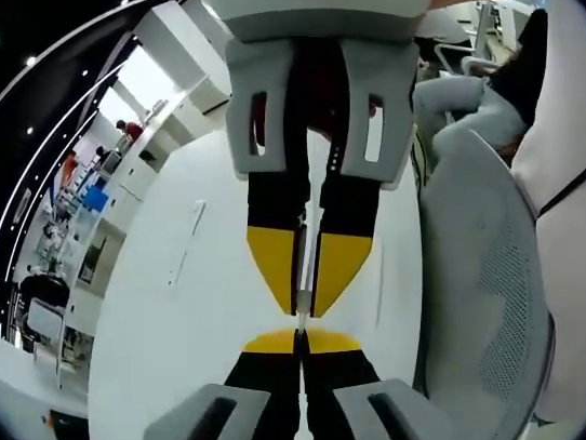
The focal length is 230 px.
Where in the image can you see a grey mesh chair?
(485,285)

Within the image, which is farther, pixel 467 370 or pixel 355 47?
pixel 467 370

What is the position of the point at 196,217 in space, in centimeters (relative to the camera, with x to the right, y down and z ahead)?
(-29.2, -0.7, 65.0)

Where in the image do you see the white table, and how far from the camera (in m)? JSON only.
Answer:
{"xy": [183, 318], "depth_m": 0.464}

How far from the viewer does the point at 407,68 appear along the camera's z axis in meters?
0.066

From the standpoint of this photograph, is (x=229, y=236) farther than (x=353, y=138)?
Yes

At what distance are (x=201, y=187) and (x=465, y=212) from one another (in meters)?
0.740

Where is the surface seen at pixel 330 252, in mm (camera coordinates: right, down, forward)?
(16, 14, 95)

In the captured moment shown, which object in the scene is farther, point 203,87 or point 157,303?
point 203,87

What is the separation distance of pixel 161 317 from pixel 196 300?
0.150 m

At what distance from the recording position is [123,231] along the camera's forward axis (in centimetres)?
188.6

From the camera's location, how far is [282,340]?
8.9 centimetres

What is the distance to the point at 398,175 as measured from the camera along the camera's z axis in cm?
8.2

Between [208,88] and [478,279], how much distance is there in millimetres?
4386

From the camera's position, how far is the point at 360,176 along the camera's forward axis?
85 mm

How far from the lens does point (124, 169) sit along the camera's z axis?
7.019 feet

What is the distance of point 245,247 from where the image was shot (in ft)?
1.606

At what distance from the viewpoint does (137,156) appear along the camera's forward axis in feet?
6.793

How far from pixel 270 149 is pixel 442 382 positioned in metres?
0.327

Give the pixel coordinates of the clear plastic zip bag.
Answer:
[303, 277]
